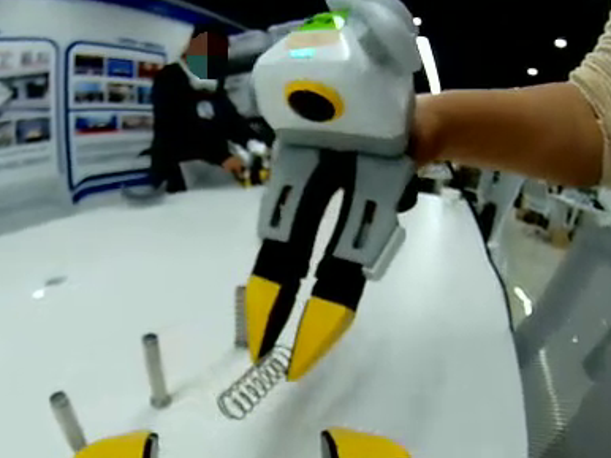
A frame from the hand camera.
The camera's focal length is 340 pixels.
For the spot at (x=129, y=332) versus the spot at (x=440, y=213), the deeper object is the spot at (x=440, y=213).
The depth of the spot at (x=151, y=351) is 0.19 m.
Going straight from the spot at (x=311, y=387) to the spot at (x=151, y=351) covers 0.13 m.
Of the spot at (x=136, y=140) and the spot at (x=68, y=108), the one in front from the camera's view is the spot at (x=68, y=108).
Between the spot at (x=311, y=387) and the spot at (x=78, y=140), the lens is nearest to the spot at (x=311, y=387).
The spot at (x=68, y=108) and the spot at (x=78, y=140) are 0.25 m apart.
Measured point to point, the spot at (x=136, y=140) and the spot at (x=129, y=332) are 2.48 m apart.
